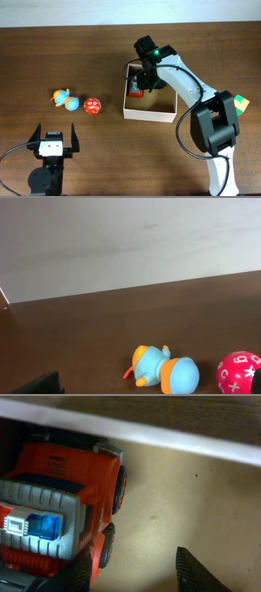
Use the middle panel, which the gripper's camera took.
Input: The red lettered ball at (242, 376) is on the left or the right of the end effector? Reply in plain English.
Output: To bring the tool in line with the red lettered ball at (242, 376), nudge it right.
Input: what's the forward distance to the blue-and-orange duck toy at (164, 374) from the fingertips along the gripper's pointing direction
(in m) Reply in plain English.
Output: The gripper's remaining advance to be level with the blue-and-orange duck toy at (164, 374) is 0.130 m.
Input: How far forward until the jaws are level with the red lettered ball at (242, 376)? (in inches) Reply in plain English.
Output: Along the gripper's pointing direction, the red lettered ball at (242, 376) lies ahead of the fingertips by 3.9 in.
